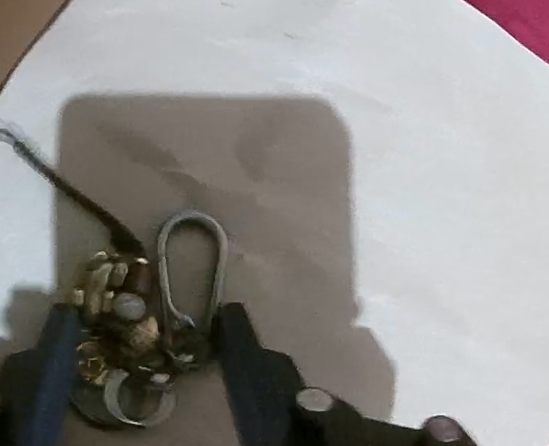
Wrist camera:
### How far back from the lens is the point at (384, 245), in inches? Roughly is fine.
6 in

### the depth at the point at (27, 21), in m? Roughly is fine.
0.11 m

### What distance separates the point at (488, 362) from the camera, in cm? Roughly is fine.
15 cm

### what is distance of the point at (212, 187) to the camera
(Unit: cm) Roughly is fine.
13 cm

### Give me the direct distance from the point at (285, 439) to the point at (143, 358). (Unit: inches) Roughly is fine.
2 in

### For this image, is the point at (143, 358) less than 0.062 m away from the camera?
No

